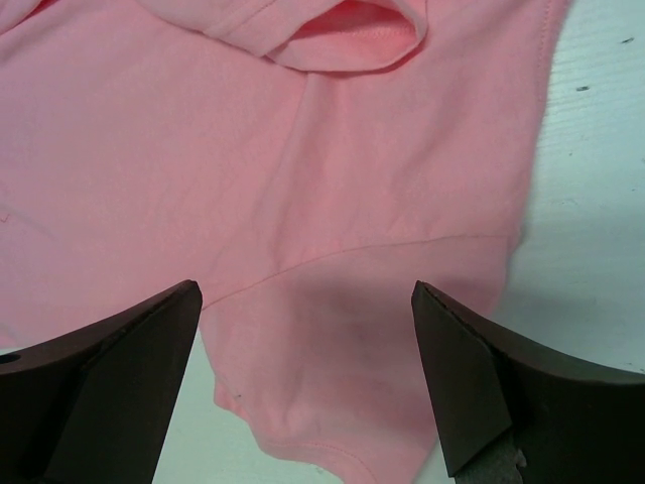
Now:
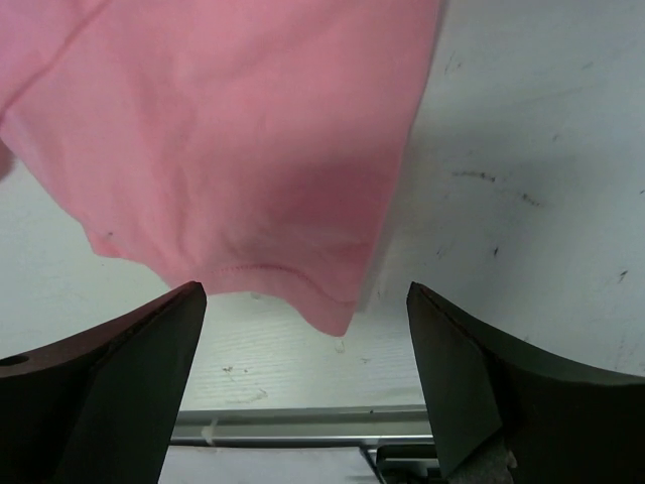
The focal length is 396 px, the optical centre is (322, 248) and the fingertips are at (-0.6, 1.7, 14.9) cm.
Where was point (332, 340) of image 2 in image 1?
out of view
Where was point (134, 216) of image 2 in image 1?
[261, 388]
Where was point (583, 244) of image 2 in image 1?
out of view
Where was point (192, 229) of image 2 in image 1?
[297, 407]
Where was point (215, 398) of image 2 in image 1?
out of view
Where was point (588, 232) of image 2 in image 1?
out of view
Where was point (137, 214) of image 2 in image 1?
[263, 387]
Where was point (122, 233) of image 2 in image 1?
[247, 398]
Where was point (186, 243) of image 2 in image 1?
[289, 416]
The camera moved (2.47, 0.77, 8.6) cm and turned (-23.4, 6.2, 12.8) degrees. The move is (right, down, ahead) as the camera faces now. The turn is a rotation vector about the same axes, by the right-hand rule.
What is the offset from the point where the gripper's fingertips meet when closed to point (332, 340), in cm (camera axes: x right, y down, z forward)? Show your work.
Match in image 1: out of view, so can't triangulate
Depth ~ 21.1 cm
Right of the camera = (x - centre x) * depth / focal length = (332 - 322) * 21.1 / 396 = 0.5 cm
Down from the camera = (y - centre y) * depth / focal length = (340 - 248) * 21.1 / 396 = 4.9 cm
Offset = (right, down, depth) - fingertips = (0.5, 4.9, 21.1) - (-0.6, 1.7, 14.9) = (1.1, 3.2, 6.2) cm
Between the fingers? no
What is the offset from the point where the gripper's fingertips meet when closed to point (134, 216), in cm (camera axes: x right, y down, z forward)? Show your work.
Match in image 1: (261, 388)
Lens distortion: small
With the camera's turn undone = (261, 388) rotated by (23.4, -6.2, -12.8) degrees = (235, 237)
Parallax in x = 235 - 134 = 101 px
Pixels from centre = 235 - 322 = -87 px
Depth = (focal length * move right - pixels from centre * move ahead) / parallax = (396 * 2.47 - (-87) * 8.6) / 101 = (978.12 - (-748.2)) / 101 = 1726.32 / 101 = 17.1 cm
Right of the camera = (x - centre x) * depth / focal length = (134 - 322) * 17.1 / 396 = -8.1 cm
Down from the camera = (y - centre y) * depth / focal length = (216 - 248) * 17.1 / 396 = -1.4 cm
Offset = (right, down, depth) - fingertips = (-8.1, -1.4, 17.1) - (-0.6, 1.7, 14.9) = (-7.5, -3.1, 2.2) cm
Between the fingers? no
